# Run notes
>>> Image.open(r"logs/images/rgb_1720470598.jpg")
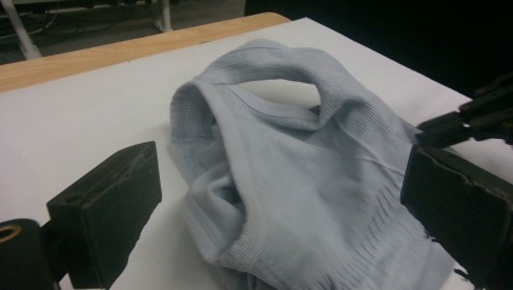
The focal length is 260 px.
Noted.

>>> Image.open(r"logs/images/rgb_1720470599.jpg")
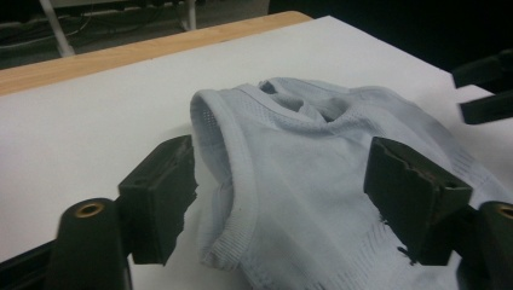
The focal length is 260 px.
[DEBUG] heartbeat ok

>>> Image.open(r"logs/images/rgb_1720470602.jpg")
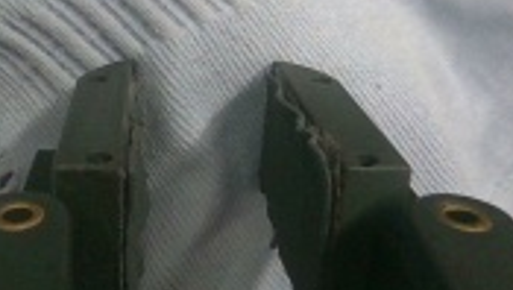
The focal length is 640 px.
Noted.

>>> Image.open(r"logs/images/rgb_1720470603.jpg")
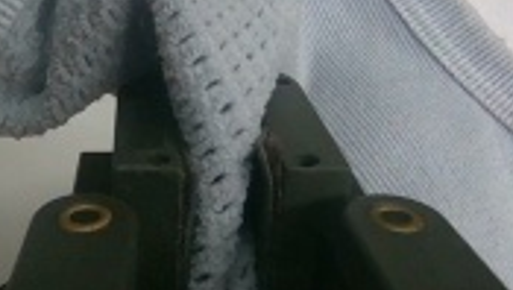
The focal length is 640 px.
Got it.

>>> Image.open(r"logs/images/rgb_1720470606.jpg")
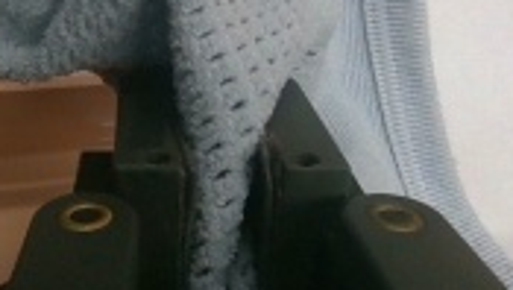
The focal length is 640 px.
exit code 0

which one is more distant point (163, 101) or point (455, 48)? point (455, 48)
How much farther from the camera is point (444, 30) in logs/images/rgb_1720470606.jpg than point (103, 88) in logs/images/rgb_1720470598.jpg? 3.5 inches
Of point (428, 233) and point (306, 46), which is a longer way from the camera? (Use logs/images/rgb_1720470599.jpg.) point (306, 46)
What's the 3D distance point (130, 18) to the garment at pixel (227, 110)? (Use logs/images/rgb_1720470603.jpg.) 0.8 inches
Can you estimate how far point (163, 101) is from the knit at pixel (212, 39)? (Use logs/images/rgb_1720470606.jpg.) 0.5 inches
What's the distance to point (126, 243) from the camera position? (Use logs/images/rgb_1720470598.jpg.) 2.7 inches
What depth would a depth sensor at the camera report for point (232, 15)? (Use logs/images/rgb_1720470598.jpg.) 82.3 inches
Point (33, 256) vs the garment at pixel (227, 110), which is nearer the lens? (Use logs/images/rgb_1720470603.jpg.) point (33, 256)
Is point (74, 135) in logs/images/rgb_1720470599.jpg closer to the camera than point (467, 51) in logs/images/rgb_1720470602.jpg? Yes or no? no
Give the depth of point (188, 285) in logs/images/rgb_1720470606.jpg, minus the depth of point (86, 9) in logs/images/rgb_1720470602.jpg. -0.9 inches
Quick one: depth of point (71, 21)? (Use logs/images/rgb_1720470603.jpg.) 3.6 inches
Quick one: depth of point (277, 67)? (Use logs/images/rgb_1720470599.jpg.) 15.5 inches
